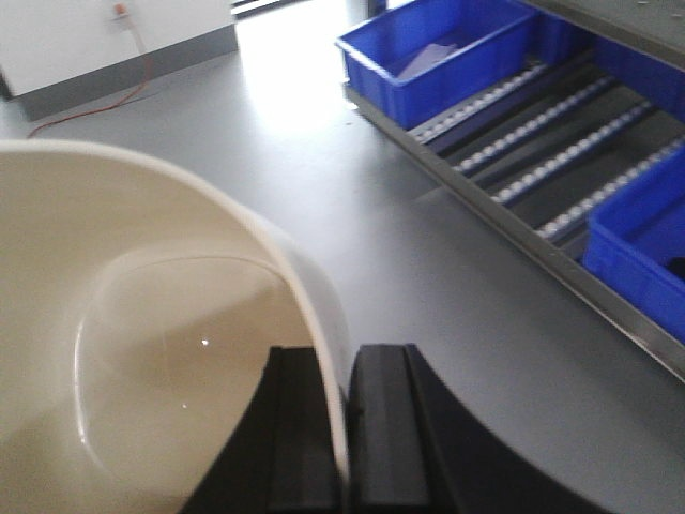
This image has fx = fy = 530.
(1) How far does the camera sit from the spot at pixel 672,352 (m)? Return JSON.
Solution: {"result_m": 1.113}
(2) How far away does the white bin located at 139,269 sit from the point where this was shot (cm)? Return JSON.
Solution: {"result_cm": 17.6}
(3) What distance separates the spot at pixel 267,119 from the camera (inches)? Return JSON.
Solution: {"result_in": 77.5}
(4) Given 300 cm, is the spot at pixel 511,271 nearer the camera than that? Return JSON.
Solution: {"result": true}
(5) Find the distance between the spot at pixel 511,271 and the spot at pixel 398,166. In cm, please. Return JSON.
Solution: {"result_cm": 52.7}
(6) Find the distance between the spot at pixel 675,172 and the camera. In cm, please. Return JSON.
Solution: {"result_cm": 120.0}
